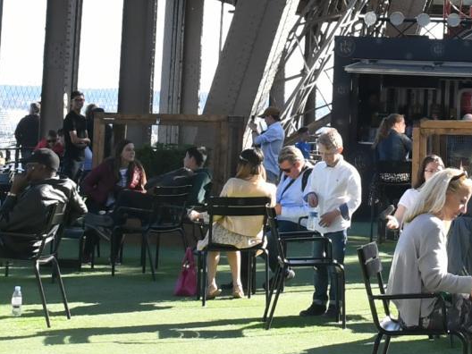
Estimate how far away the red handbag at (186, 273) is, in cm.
1295.3
